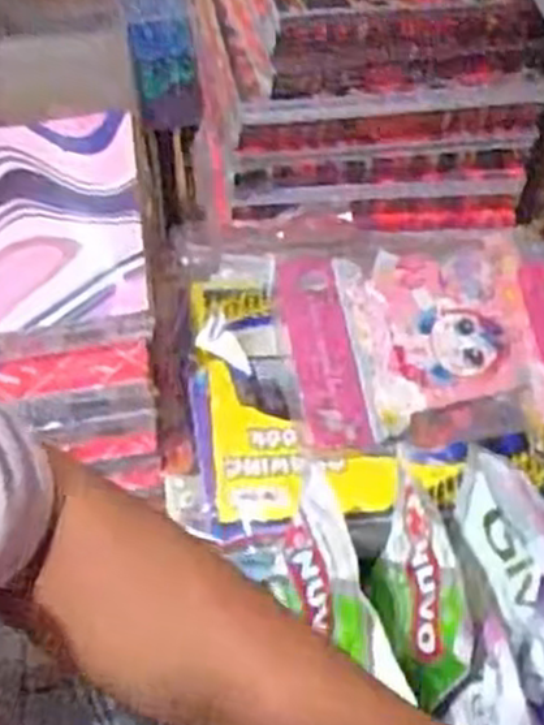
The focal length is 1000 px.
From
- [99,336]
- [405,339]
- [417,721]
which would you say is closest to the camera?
[417,721]

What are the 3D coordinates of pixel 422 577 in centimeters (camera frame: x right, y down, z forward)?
(9.0, 12.7, 60.5)

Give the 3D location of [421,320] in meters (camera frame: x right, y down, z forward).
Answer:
(0.114, -0.032, 0.758)

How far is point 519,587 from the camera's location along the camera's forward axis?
24.88 inches

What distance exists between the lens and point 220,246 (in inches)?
30.90

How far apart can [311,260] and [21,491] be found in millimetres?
382

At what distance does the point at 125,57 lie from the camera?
94.2 centimetres

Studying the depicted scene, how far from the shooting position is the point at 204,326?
2.517 ft

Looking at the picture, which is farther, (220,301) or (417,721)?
(220,301)

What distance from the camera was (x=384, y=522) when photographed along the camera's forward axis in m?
0.689

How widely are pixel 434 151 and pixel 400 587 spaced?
33.1 cm

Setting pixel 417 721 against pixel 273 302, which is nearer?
pixel 417 721

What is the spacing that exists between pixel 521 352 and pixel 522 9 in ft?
0.843

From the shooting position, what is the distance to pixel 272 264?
78.1 centimetres

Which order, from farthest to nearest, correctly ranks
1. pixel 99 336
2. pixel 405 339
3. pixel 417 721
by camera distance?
1. pixel 405 339
2. pixel 99 336
3. pixel 417 721

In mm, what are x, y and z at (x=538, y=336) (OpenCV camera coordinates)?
(205, -20, 757)

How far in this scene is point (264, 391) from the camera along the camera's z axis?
74.2 cm

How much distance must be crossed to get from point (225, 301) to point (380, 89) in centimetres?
20.1

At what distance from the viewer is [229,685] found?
44.8cm

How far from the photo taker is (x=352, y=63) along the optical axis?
693mm

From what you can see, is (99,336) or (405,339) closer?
(99,336)

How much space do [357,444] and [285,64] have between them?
27.6 cm

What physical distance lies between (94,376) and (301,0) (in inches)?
11.50
